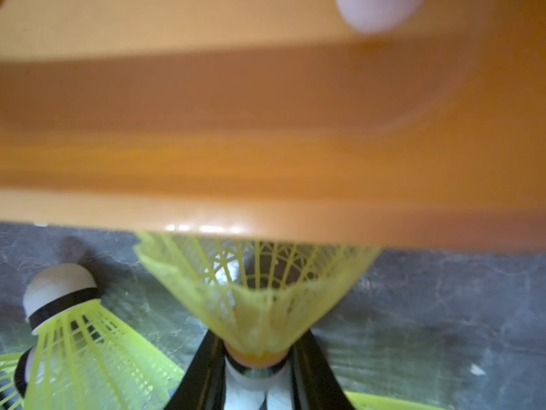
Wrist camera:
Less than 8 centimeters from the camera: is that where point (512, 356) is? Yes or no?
No

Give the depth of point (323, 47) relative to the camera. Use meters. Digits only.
0.082

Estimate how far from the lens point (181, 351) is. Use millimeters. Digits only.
121

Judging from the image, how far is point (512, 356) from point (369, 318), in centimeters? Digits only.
5.7

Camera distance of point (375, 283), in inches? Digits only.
4.1

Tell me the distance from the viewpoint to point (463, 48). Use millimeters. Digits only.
78

